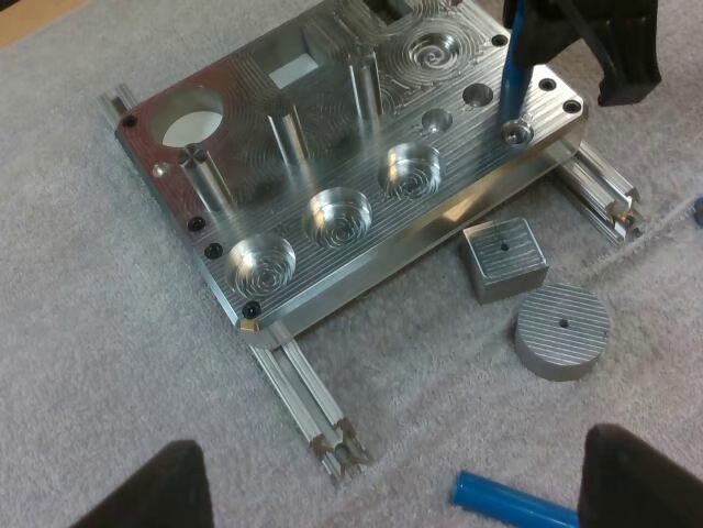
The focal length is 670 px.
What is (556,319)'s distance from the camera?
1.229 ft

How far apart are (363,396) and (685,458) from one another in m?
0.18

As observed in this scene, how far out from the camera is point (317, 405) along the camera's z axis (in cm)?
37.6

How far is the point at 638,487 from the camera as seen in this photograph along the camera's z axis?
7.9 cm

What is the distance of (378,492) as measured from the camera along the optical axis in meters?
0.37

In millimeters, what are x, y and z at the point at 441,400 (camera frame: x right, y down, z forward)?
(44, 72, 389)

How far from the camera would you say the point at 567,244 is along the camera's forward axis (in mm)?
426

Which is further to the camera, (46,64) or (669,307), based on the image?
(46,64)

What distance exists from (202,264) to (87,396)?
11.7 centimetres

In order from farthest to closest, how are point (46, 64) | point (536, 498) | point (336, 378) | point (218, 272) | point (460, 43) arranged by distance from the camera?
point (46, 64) → point (460, 43) → point (336, 378) → point (218, 272) → point (536, 498)

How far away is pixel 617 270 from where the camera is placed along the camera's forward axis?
0.41 m

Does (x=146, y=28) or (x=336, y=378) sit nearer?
(x=336, y=378)

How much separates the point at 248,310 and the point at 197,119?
162mm

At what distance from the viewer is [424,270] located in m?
0.43

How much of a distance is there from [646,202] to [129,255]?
0.34 metres

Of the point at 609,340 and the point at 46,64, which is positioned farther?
the point at 46,64

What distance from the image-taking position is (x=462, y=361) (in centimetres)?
39.8

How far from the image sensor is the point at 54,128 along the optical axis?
51.8 centimetres

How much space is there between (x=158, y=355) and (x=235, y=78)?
0.610ft

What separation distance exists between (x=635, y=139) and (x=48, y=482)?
0.43 m

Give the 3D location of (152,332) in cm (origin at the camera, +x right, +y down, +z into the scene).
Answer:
(-13.6, 3.6, 43.0)

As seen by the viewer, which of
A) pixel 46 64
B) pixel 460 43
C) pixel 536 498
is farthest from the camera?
pixel 46 64

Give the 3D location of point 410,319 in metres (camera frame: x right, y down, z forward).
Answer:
(0.028, 0.027, 0.414)
